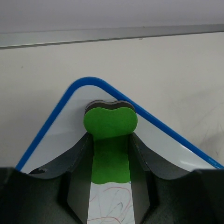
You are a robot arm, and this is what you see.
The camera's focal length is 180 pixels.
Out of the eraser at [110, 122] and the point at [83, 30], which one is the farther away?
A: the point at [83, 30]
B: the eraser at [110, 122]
A
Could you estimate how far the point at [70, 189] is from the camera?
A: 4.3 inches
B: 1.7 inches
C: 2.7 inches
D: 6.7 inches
C
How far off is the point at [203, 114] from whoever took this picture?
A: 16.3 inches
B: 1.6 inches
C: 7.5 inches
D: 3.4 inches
A
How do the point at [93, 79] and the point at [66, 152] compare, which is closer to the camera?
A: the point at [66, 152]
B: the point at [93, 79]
A
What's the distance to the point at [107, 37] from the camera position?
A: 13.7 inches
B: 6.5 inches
A
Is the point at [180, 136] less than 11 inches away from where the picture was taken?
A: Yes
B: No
A
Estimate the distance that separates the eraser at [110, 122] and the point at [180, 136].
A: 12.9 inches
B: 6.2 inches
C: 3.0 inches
C
